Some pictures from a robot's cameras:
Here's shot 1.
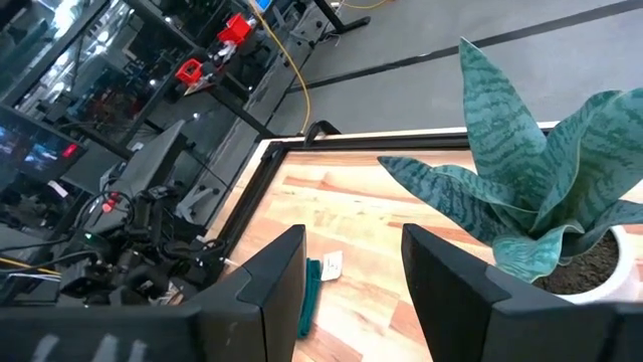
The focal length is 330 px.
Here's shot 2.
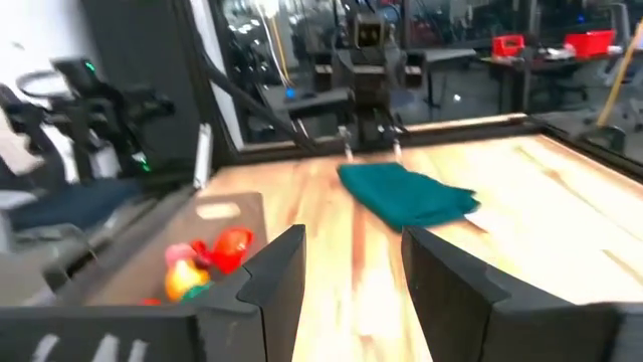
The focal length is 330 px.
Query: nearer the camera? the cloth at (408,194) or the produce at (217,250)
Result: The produce
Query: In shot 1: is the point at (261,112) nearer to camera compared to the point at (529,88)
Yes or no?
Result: No
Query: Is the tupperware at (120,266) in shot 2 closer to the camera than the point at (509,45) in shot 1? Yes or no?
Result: Yes
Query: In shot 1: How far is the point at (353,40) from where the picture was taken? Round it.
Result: Approximately 3.1 meters
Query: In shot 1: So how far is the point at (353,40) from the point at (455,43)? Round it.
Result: Approximately 1.3 meters
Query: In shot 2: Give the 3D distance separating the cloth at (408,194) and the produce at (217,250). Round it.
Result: Approximately 0.3 meters
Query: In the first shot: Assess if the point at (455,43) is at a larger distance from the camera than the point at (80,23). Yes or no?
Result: No
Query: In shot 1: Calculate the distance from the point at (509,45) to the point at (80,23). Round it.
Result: Approximately 3.7 meters
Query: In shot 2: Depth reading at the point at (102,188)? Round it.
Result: Approximately 1.7 meters
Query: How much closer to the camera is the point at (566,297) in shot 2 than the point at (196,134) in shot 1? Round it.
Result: 3.3 meters
